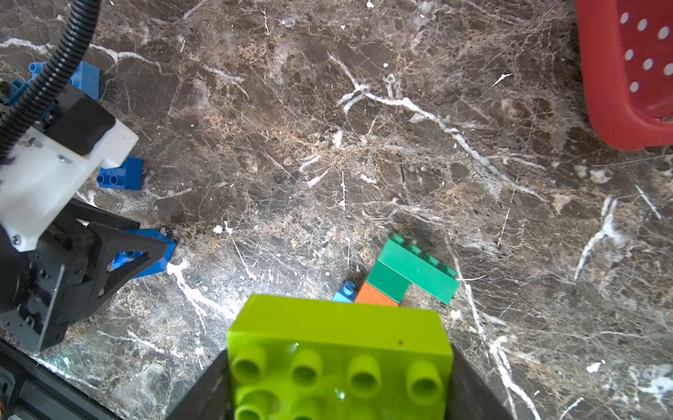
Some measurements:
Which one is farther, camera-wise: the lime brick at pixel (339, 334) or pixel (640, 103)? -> pixel (640, 103)
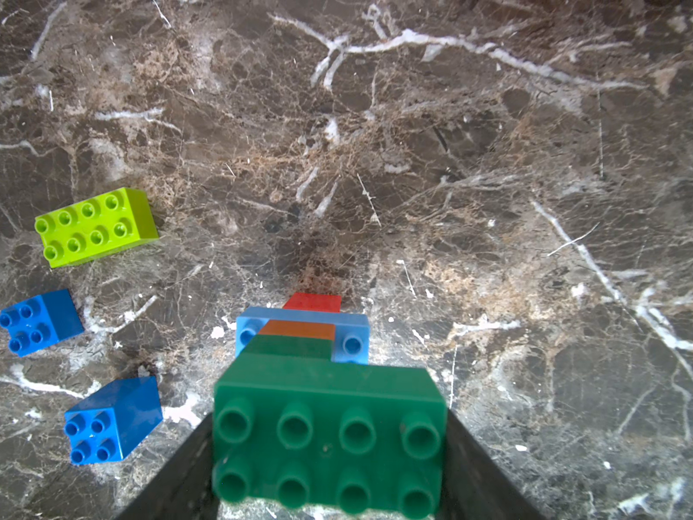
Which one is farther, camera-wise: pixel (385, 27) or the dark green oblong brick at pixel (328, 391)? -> pixel (385, 27)
